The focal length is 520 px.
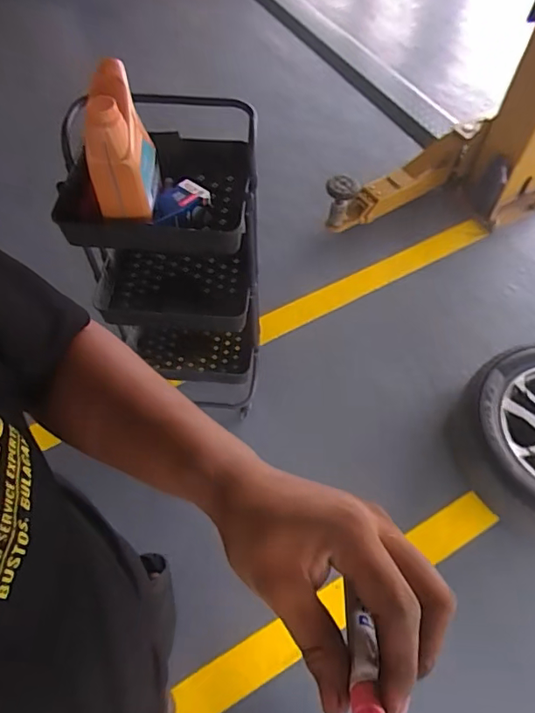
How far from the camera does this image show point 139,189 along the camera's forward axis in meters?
1.004

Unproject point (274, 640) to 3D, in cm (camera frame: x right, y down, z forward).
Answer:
(1.6, 69.1, 125.8)

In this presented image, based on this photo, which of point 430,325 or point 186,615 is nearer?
point 186,615

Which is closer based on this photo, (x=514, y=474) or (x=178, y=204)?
(x=178, y=204)

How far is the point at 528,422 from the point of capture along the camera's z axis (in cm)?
140.6

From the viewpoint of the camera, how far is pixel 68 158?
109.4 centimetres

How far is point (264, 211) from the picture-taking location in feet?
6.416

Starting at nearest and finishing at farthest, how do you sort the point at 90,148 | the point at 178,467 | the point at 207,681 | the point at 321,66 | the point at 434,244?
1. the point at 178,467
2. the point at 90,148
3. the point at 207,681
4. the point at 434,244
5. the point at 321,66

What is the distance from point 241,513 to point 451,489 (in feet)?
4.574

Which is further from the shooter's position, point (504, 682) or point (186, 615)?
point (504, 682)

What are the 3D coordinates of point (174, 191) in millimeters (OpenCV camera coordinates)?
(-196, -346, 1084)

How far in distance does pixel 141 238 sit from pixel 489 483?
43.27 inches

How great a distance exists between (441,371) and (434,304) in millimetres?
243

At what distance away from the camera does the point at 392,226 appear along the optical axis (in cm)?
191.1

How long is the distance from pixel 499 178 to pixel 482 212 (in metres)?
0.143

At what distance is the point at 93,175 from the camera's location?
3.298 feet

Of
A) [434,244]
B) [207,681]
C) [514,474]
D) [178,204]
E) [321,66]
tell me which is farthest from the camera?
[321,66]

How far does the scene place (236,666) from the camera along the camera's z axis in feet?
4.037

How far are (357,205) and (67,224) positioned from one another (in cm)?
118.5

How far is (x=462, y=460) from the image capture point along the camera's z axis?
147.8 centimetres

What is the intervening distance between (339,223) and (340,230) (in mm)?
26

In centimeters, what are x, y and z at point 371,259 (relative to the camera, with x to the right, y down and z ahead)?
(38.6, -36.0, 190.7)

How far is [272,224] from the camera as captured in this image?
195.8cm
